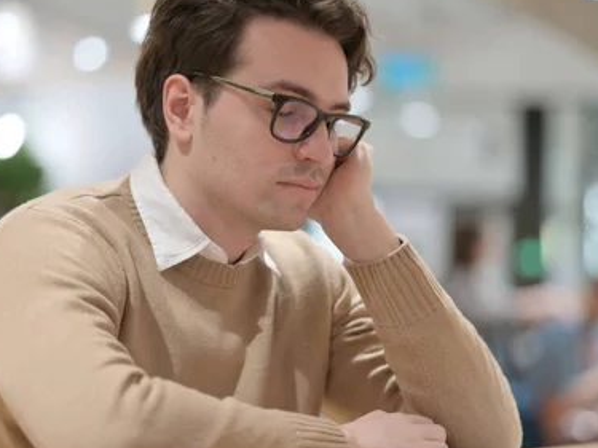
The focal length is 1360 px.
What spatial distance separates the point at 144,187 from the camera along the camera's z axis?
1.80 m

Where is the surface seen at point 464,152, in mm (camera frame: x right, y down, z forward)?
(1751, -758, 14372)

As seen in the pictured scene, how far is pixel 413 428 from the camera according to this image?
173 cm

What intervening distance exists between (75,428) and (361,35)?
2.44 ft

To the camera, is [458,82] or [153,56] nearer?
[153,56]

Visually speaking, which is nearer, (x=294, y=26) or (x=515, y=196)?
(x=294, y=26)

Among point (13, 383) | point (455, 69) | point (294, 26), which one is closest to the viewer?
point (13, 383)

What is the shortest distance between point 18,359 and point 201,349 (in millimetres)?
296

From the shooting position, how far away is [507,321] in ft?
39.9

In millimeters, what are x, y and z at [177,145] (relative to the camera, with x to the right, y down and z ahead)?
(-163, -105, 1821)

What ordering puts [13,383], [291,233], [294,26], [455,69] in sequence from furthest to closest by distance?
1. [455,69]
2. [291,233]
3. [294,26]
4. [13,383]

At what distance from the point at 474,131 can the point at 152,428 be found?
12914mm

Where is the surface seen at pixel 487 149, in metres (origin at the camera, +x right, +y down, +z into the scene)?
(1.96, -0.78, 14.20)

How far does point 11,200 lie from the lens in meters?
8.96

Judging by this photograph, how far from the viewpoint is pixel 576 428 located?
26.6 feet

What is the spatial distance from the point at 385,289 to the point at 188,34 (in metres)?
0.43

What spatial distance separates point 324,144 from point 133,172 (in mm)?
276

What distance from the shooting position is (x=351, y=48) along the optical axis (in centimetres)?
191

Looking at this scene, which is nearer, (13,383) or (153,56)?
(13,383)

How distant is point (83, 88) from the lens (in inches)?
473

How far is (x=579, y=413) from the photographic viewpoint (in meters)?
8.28

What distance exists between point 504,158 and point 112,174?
410 centimetres

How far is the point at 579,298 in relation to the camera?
12701 mm
